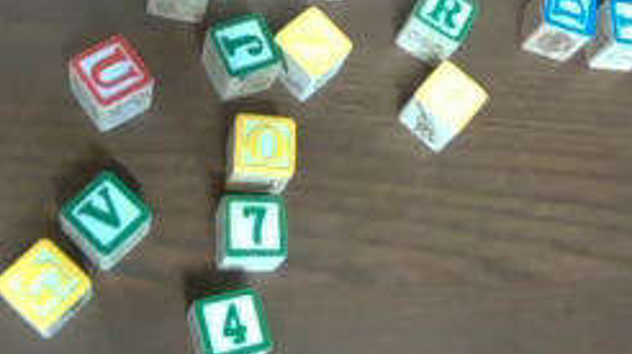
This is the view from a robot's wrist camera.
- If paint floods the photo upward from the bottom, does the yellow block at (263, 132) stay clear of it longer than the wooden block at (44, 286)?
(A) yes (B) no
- A
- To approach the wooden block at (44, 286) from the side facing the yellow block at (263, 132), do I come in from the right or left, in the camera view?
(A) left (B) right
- B
